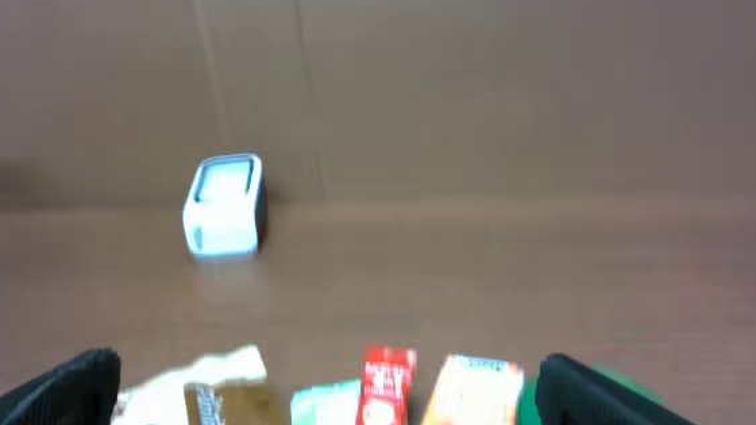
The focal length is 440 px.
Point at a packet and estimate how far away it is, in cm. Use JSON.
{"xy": [389, 366], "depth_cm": 28.8}
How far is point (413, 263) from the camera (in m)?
0.473
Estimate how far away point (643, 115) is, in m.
0.519
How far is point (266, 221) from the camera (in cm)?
61.0
